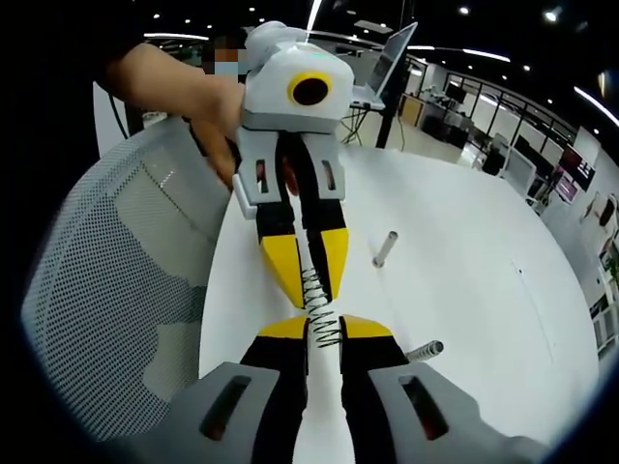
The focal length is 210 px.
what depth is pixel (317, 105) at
11.9 centimetres.

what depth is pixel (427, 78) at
416.0 centimetres.

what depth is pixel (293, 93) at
10.6 centimetres.

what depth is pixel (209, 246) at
26.4 centimetres.

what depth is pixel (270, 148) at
13.7 centimetres.

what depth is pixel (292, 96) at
10.8 centimetres.

